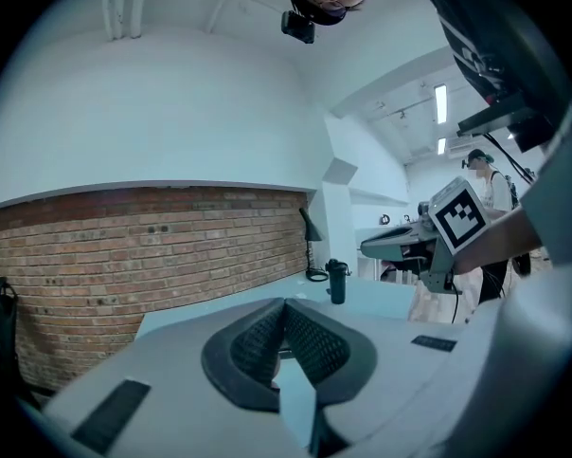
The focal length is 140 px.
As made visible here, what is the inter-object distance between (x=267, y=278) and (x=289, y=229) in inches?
15.74

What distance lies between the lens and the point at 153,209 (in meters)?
0.587

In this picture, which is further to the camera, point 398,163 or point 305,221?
point 398,163

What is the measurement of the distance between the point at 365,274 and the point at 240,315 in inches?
86.12

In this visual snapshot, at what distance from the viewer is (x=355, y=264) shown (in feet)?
4.162

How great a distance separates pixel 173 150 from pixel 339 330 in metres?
0.863

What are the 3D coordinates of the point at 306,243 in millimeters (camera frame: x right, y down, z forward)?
(172, 120, 1195)

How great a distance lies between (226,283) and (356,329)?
34.68 inches

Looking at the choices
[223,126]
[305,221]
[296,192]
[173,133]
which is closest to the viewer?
[173,133]

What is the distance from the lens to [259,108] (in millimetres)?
817

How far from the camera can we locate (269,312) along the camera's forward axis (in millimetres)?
88

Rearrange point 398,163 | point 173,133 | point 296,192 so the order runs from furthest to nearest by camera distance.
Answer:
point 398,163, point 296,192, point 173,133

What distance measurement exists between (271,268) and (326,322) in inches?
37.49

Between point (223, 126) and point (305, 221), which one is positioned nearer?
point (223, 126)

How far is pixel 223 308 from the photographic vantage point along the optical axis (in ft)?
2.103

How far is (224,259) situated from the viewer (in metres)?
0.806

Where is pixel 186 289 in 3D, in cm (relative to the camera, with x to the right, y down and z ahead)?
(-54.7, 33.6, 66.0)

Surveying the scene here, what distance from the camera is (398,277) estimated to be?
119.8 centimetres

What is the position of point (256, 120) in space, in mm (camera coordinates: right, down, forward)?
(-196, -717, 804)

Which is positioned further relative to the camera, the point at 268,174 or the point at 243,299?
the point at 268,174

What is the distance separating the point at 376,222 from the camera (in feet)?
6.972

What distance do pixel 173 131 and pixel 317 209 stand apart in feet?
3.551

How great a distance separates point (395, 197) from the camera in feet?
8.338
